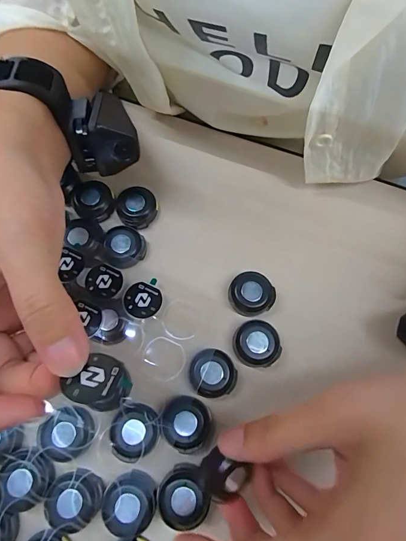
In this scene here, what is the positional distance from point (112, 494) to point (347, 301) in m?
0.19

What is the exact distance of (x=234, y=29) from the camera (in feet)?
0.62

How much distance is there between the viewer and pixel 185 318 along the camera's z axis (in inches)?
8.98

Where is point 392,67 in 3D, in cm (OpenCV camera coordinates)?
(9.3, -9.9, 16.9)

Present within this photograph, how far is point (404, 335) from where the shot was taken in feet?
0.67

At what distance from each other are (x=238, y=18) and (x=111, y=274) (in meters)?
0.17

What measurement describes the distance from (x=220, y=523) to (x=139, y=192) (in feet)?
0.69

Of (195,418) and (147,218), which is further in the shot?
(147,218)

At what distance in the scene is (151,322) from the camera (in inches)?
8.77

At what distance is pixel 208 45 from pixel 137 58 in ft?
0.16

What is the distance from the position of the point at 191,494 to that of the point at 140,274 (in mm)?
133

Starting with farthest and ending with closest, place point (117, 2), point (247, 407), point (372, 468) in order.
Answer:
point (247, 407), point (117, 2), point (372, 468)

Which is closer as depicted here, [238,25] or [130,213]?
[238,25]

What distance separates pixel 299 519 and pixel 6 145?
224 millimetres

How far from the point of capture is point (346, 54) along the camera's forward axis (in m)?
0.16

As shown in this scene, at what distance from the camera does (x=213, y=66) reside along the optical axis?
24.8 cm

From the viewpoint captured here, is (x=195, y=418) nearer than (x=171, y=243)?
Yes

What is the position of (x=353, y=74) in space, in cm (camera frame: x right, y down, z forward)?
(7.8, -10.2, 18.0)

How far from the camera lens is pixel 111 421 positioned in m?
0.21

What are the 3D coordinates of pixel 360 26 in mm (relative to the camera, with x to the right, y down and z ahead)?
(69, -108, 152)

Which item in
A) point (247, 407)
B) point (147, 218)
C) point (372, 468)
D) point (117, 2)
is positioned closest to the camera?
point (372, 468)

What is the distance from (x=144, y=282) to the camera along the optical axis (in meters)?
0.23

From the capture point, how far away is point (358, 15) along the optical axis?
0.15 meters
